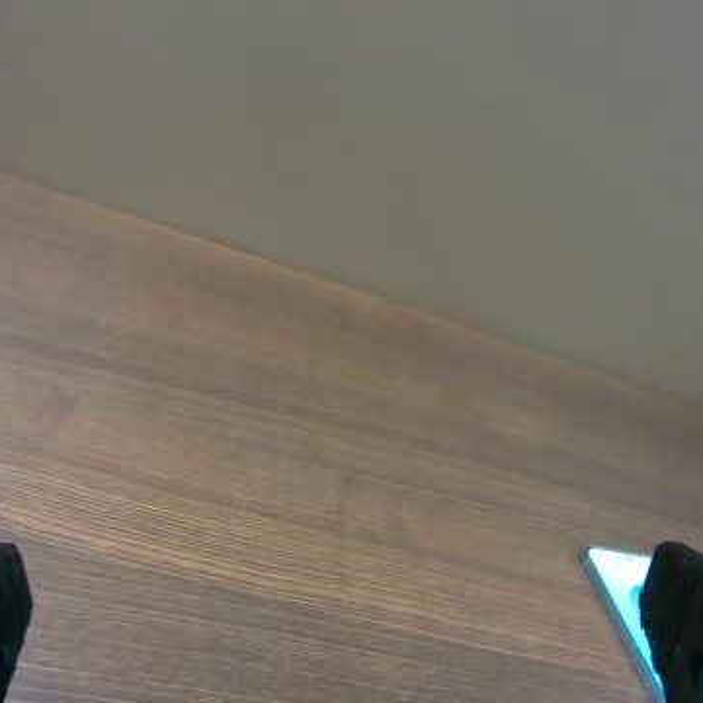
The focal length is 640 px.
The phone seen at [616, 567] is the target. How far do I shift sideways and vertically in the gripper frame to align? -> Right by 174 mm, down by 226 mm
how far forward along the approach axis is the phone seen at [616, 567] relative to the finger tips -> 229 mm
